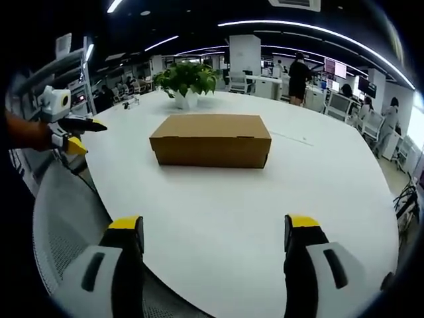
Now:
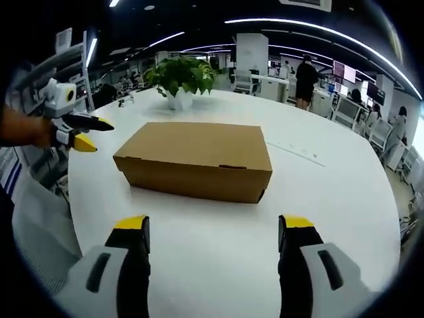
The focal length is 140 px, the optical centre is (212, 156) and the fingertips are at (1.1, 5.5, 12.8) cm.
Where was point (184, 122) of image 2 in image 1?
[202, 115]
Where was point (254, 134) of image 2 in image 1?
[256, 120]
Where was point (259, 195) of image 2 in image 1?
[263, 161]
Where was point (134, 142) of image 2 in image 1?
[164, 128]
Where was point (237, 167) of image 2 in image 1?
[248, 138]
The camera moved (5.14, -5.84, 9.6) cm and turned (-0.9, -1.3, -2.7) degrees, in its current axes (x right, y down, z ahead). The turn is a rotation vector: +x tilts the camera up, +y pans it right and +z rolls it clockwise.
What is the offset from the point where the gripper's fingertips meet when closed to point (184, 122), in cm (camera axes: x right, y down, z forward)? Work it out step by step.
Same point in image 1: (202, 115)
Lens distortion: small
Corrected for the turn = (202, 115) rotated by (0.9, 1.3, 2.7) degrees = (207, 112)
Parallax in x = 207 - 184 = 23 px
Pixels from centre = 207 - 212 = -5 px
Depth = (focal length * move right - pixels from centre * move ahead) / parallax = (140 * 5.14 - (-5) * 9.6) / 23 = (719.6 - (-48)) / 23 = 767.6 / 23 = 33.4 cm
Right of the camera: about -6.9 cm
Down from the camera: about -8.4 cm
From the fingertips = (right, down, depth) - fingertips = (-6.9, -8.4, 33.4) - (1.1, 5.5, 12.8) = (-8.0, -13.9, 20.6) cm
Would the fingertips close on that exact spot? no
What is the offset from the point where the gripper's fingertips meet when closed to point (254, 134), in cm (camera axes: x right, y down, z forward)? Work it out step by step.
Same point in image 1: (256, 120)
Lens distortion: too large to triangulate
Depth by eye: about 28.0 cm
Right of the camera: about 8.7 cm
Down from the camera: about -4.7 cm
From the fingertips = (right, down, depth) - fingertips = (8.7, -4.7, 28.0) - (1.1, 5.5, 12.8) = (7.6, -10.2, 15.2) cm
Would the fingertips close on that exact spot? no
